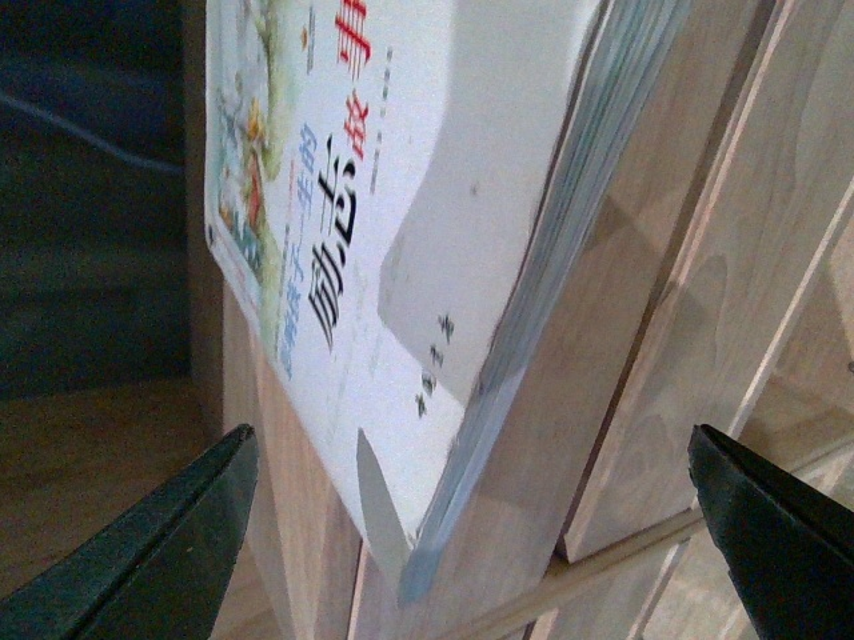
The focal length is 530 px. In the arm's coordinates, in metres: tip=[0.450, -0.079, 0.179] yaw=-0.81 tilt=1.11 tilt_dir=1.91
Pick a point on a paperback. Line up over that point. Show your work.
Paperback: at (388, 200)
Where the gripper would land: (468, 444)
Error right in the image ≈ -0.025 m
Error up in the image ≈ 0.046 m
Image right, in the arm's axes = (cos(yaw), sin(yaw)) = (cos(-0.81), sin(-0.81)) = (0.689, -0.724)
Image up, in the arm's axes = (-sin(yaw), cos(yaw)) = (0.724, 0.689)
Move = error right × image right + error up × image up = -0.025 × (0.689, -0.724) + 0.046 × (0.724, 0.689) = (0.016, 0.050) m
Goal = tip + move = (0.450, -0.079) + (0.016, 0.050) = (0.466, -0.029) m
Length of the move = √(0.016² + 0.050²) = 0.052 m
Lined up to begin with (within 0.02 m)? 0.052 ≥ 0.02, so no
